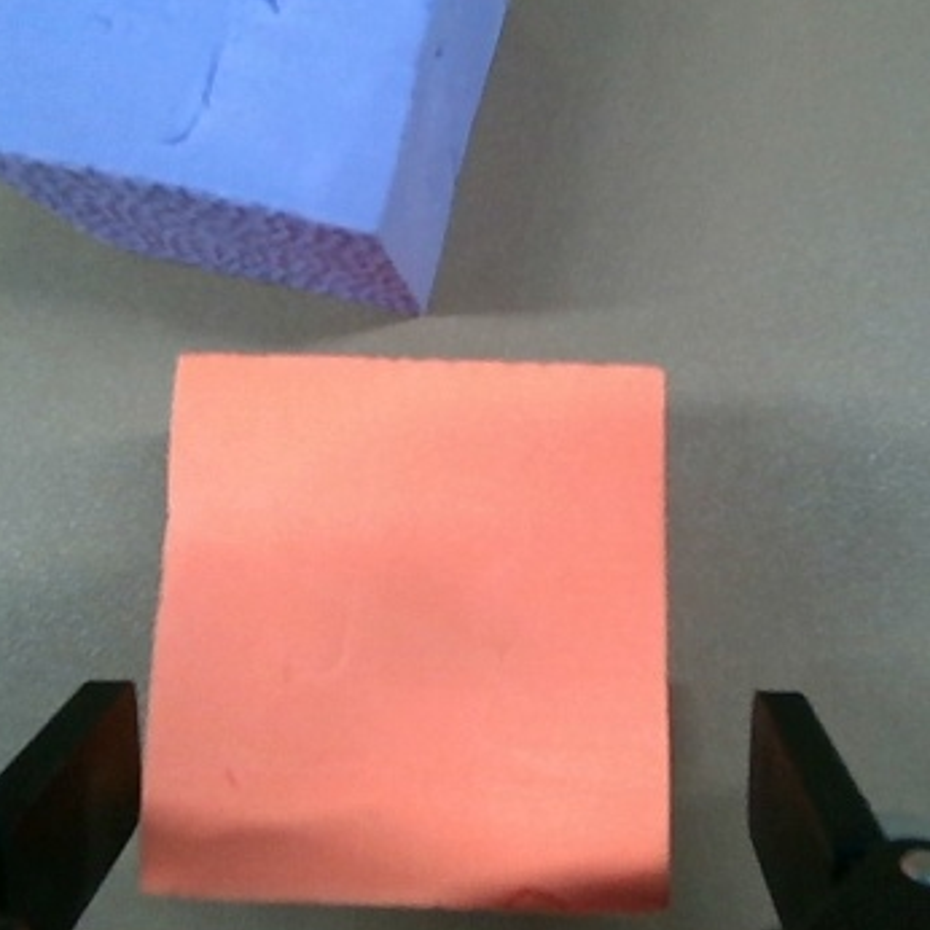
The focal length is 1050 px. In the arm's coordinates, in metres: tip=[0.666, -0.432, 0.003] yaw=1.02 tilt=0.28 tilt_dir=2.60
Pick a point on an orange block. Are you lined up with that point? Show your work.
Orange block: pixel (415, 606)
Going straight down, the gripper lands at: (445, 741)
Offset right in the picture ≈ 0.000 m
Offset up in the picture ≈ 0.023 m
Picture right, in the arm's axes = (cos(yaw), sin(yaw)) = (cos(1.02), sin(1.02)) = (0.523, 0.852)
Picture up, in the arm's axes = (-sin(yaw), cos(yaw)) = (-0.852, 0.523)
Move = offset right × picture right + offset up × picture up = 0.000 × (0.523, 0.852) + 0.023 × (-0.852, 0.523) = (-0.020, 0.012) m
New position = tip + move = (0.666, -0.432) + (-0.020, 0.012) = (0.646, -0.420) m
Distance to move = √((-0.020)² + 0.012²) = 0.023 m
Lined up (within 0.02 m)? 0.023 ≥ 0.02, so no
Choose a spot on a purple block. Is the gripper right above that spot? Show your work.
Purple block: pixel (221, 14)
Going straight down, the gripper lands at: (445, 741)
Offset right in the picture ≈ -0.025 m
Offset up in the picture ≈ 0.098 m
Picture right, in the arm's axes = (cos(yaw), sin(yaw)) = (cos(1.02), sin(1.02)) = (0.523, 0.852)
Picture up, in the arm's axes = (-sin(yaw), cos(yaw)) = (-0.852, 0.523)
Move = offset right × picture right + offset up × picture up = -0.025 × (0.523, 0.852) + 0.098 × (-0.852, 0.523) = (-0.097, 0.030) m
New position = tip + move = (0.666, -0.432) + (-0.097, 0.030) = (0.569, -0.402) m
Distance to move = √((-0.097)² + 0.030²) = 0.102 m
Lined up (within 0.02 m)? 0.102 ≥ 0.02, so no
